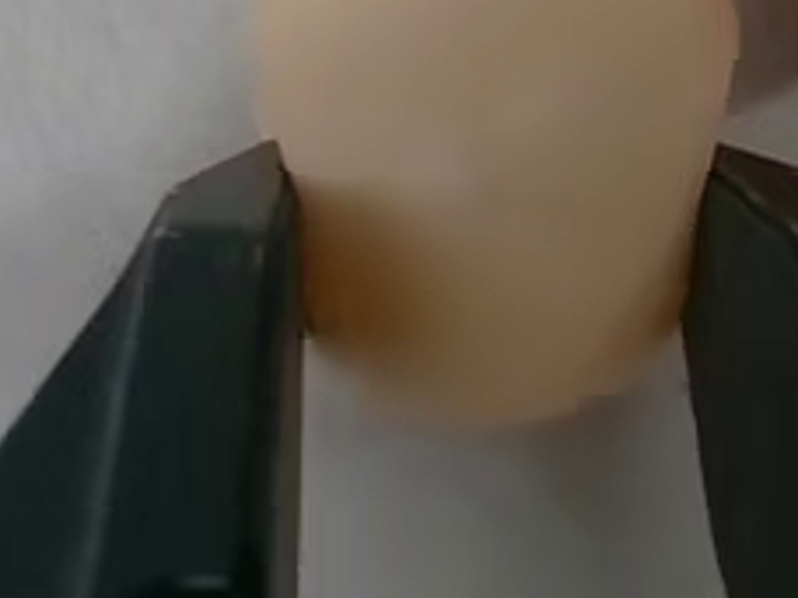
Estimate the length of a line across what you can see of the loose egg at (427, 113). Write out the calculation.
True size ≈ 3.5 cm
Edges: (257, 113), (722, 113)
Apparent size = 722 - 257 = 465 px
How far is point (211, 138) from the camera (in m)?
0.115
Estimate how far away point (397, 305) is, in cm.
10.0
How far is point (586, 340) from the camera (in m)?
0.097
